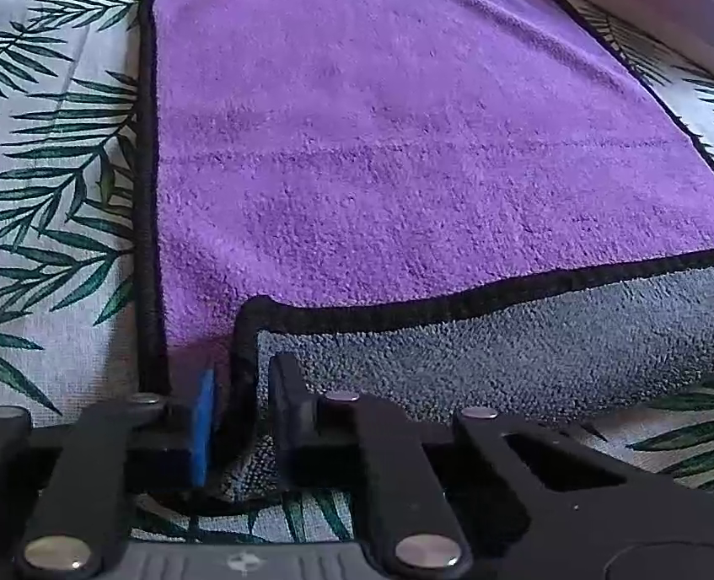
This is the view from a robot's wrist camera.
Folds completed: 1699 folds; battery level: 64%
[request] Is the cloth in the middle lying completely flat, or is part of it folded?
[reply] Part of it is folded over at the near end.
[request] Is the camera closer to point (674, 441) than to point (37, 538)? Write 1 for yes and 0 for no.
[reply] 0
[request] What's the camera depth reading for the purple towel located at (410, 137)? Use a full sentence.
[reply] The camera is separated from the purple towel located at (410, 137) by 10.4 inches.
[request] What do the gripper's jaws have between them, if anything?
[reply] A corner of the towel
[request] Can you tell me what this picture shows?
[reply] A black gripper is at the near edge of a purple and grey towel with dark trim, which lies partly folded on a white cloth printed with green leaves.
[request] dist the purple towel located at (410, 137) to point (676, 296)? Use a full sentence.
[reply] The segment joining the purple towel located at (410, 137) and point (676, 296) has a length of 5.1 inches.
[request] Depth estimate for point (400, 152), please. Use a full sentence.
[reply] Measured from the camera, point (400, 152) is 10.1 inches away.
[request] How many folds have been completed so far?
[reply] 1699 folds have been completed.
